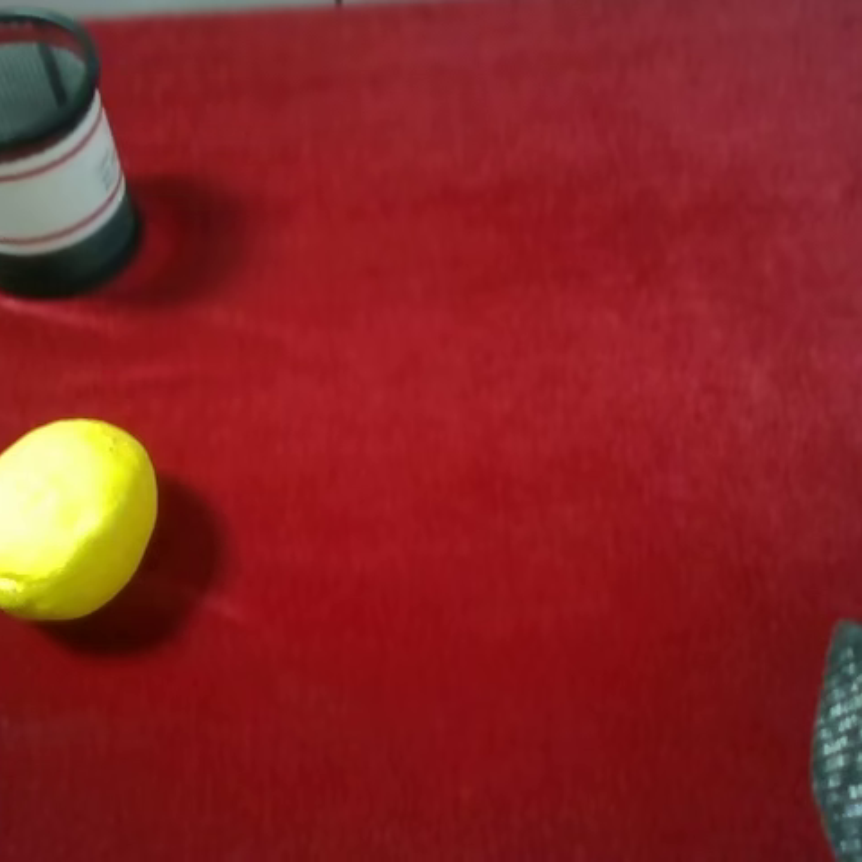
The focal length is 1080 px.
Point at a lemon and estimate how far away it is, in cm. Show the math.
Location: (60, 519)
Edge pixels: (23, 616), (96, 421)
Apparent size = √((96 - 23)² + (616 - 421)²) = 208 px
Physical size ≈ 7.5 cm
Distance from the camera = focal length × physical size / apparent size = 1080 × 7.5 / 208 = 38.9 cm
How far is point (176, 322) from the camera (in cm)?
49.3
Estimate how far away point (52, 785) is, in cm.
38.4
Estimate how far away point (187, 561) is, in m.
0.426
